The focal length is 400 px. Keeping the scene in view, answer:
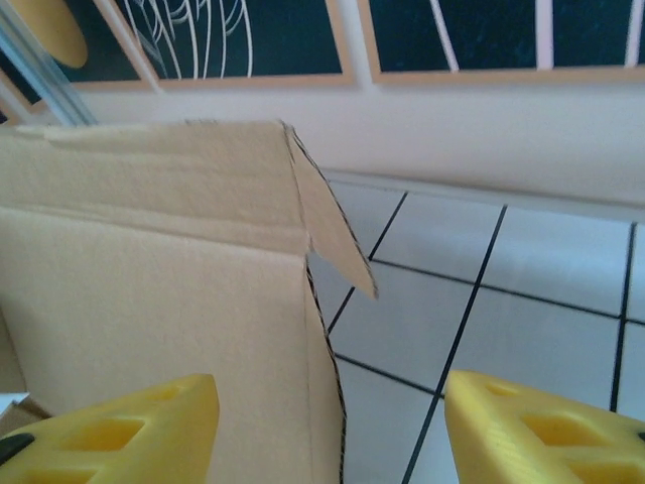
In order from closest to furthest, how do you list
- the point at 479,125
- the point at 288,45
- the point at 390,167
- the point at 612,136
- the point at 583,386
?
the point at 583,386 < the point at 612,136 < the point at 479,125 < the point at 288,45 < the point at 390,167

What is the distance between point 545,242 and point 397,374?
172 millimetres

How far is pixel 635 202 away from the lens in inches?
13.45

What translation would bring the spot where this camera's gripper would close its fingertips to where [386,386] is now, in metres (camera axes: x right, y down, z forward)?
(0.045, 0.069, 0.199)

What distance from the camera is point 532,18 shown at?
11.57 inches

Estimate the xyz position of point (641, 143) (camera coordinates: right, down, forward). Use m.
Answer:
(0.257, -0.082, 0.317)

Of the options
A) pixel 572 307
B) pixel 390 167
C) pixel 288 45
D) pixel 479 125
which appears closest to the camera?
pixel 572 307

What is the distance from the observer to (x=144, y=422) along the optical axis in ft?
0.222

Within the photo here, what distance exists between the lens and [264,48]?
0.435 m

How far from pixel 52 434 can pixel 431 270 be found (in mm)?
318

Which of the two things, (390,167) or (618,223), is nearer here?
(618,223)

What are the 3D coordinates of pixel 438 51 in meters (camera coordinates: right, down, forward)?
(0.102, -0.169, 0.344)

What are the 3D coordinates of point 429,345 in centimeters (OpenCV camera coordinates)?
(8.2, 7.6, 30.4)

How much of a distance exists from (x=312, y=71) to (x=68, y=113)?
54.9 cm

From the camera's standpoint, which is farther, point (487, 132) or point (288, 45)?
point (288, 45)

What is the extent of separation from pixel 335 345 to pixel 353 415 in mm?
60

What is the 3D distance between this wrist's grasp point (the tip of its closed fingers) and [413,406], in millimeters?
209

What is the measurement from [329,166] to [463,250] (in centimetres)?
22.4

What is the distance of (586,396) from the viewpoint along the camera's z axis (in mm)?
251

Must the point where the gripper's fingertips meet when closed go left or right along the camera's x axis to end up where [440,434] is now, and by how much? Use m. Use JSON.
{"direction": "right", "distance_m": 0.076}

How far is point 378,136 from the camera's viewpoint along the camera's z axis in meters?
0.443

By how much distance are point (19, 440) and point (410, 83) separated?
15.37 inches

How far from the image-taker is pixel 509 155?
14.97 inches

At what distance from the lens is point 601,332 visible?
0.903 feet

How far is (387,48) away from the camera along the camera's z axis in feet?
1.201

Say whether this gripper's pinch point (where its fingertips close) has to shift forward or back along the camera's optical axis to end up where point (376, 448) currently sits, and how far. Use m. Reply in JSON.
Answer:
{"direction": "forward", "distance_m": 0.172}

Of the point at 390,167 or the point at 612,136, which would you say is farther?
the point at 390,167
